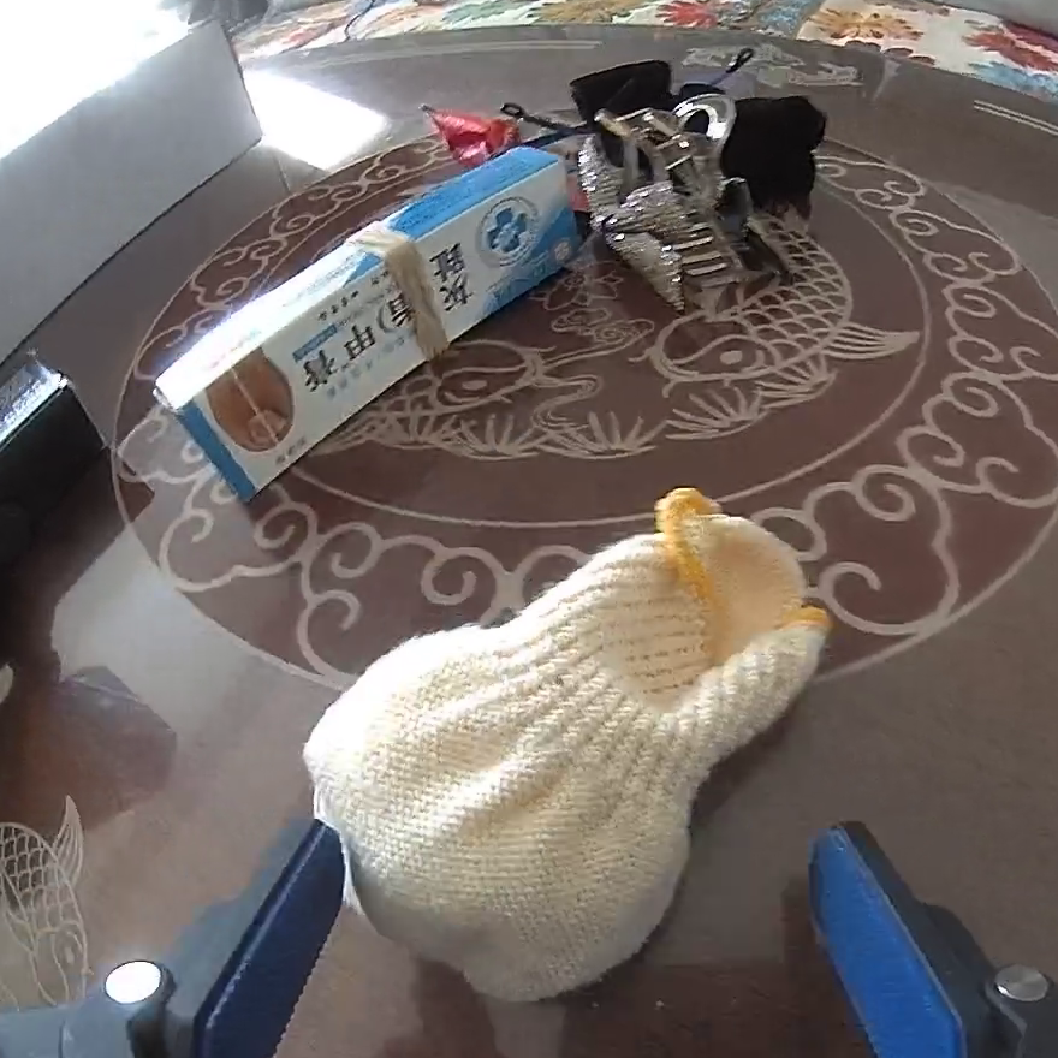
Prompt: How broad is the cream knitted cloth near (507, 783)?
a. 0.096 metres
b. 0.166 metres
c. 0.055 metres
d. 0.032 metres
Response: c

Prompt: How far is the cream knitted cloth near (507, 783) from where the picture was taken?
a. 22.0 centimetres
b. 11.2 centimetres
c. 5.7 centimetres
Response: b

